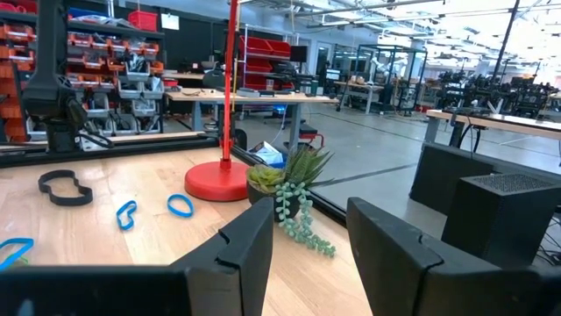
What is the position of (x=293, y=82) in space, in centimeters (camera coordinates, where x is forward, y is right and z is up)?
(341.0, 13.6, 91.7)

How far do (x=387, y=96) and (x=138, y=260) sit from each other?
5591 millimetres

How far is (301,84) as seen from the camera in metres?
3.415

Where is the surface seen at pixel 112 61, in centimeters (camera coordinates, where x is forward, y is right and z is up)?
(197.6, -119.3, 69.1)

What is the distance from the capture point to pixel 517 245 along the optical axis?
1.641 metres

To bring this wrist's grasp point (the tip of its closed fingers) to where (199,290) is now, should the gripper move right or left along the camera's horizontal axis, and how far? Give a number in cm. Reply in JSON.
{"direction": "left", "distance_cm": 2.2}

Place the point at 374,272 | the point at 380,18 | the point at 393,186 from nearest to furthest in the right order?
the point at 374,272, the point at 393,186, the point at 380,18

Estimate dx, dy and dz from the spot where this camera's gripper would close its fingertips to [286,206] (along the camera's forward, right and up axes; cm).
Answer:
(31.7, -0.4, -5.3)

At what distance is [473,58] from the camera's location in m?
5.074

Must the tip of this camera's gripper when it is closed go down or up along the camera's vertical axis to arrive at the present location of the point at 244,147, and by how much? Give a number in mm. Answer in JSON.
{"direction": "up", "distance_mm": 57}

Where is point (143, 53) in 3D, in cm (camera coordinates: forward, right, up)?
(205.1, -101.2, 76.7)

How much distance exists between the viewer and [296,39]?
5230 millimetres

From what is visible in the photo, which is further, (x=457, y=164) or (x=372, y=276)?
(x=457, y=164)

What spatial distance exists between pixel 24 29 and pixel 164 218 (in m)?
2.099

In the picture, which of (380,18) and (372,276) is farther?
(380,18)

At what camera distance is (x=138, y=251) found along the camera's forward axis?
361mm

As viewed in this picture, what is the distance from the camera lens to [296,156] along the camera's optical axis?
45.7 centimetres

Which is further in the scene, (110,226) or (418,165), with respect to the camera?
(418,165)

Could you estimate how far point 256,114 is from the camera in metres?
5.109

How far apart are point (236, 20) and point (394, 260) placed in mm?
533

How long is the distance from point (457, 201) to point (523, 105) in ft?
10.700

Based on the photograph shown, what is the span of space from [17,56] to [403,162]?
3716 mm

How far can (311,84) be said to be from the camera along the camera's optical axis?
338.1cm

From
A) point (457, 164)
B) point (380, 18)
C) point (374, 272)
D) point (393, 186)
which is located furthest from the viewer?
point (380, 18)

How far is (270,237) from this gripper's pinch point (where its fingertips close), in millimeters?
23

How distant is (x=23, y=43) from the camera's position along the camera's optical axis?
1.774 metres
